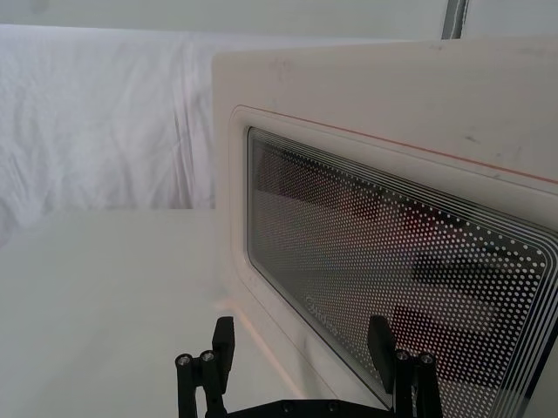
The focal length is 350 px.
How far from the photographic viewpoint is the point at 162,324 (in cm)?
35.9

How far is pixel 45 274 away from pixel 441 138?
0.483 metres

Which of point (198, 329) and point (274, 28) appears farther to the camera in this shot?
point (274, 28)

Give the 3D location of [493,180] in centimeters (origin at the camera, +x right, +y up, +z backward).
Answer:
(8.0, 1.1, -12.9)

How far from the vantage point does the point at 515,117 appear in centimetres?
11.3

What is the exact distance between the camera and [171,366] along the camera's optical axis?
310 millimetres

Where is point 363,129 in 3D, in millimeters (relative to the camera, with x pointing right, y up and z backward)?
(41, 40, -172)

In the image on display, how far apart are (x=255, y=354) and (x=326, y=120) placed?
0.231m

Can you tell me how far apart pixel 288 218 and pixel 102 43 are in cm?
55.3

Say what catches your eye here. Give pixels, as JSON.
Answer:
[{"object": "dark glass window", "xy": [392, 262]}]

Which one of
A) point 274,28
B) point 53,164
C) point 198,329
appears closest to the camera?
point 198,329

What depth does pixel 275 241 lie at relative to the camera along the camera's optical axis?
0.908 feet

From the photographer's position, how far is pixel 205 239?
528 mm

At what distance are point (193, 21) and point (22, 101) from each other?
0.400 meters

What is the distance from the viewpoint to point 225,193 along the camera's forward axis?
33.4 cm

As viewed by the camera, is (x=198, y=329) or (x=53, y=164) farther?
(x=53, y=164)

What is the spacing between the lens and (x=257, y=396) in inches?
11.09

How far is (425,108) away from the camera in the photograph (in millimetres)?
139
